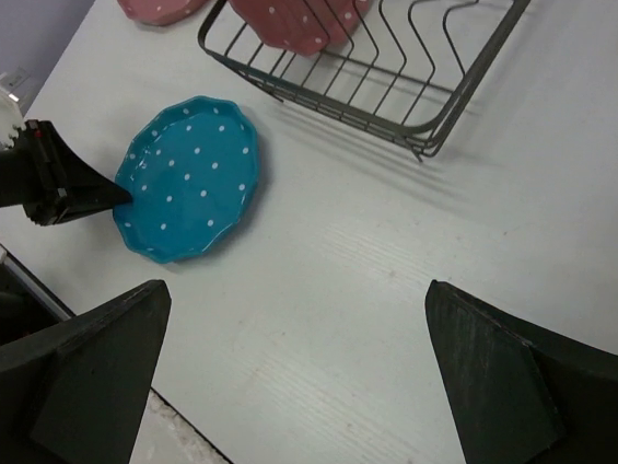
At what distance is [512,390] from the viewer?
0.089 meters

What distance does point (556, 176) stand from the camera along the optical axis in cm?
35.2

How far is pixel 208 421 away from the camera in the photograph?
403mm

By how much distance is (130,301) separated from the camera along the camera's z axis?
11.8cm

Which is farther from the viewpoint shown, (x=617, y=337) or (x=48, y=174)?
(x=48, y=174)

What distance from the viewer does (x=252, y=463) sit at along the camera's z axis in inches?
14.80

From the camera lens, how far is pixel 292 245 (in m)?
0.423

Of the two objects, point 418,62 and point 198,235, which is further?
point 198,235

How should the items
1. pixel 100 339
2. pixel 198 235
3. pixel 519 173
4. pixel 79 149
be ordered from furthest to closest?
1. pixel 79 149
2. pixel 198 235
3. pixel 519 173
4. pixel 100 339

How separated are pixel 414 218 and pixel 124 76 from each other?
466 mm

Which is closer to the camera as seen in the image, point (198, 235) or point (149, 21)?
point (198, 235)

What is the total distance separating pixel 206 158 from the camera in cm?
48.4

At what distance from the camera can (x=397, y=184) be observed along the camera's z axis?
0.401 m

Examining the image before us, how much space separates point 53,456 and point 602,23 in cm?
47.4

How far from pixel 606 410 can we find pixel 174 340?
43.0 cm

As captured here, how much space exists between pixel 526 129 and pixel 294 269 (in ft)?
0.783

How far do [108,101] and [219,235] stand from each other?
31.3 cm

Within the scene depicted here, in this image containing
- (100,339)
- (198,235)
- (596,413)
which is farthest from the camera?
(198,235)

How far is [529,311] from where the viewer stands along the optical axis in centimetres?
33.1

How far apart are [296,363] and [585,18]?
396 mm

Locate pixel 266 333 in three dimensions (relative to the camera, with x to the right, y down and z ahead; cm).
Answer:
(-4.0, 9.5, 40.7)

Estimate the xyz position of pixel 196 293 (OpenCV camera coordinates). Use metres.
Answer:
(-0.118, 0.065, 0.449)

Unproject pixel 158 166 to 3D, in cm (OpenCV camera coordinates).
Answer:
(-18.1, -7.8, 50.9)
